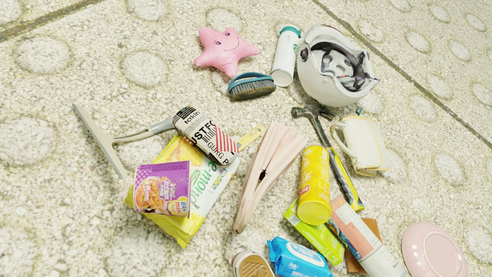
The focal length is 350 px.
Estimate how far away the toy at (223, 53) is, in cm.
98.4
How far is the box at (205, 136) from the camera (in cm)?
75.7
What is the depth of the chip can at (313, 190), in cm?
82.8
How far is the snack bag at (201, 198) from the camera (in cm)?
75.8
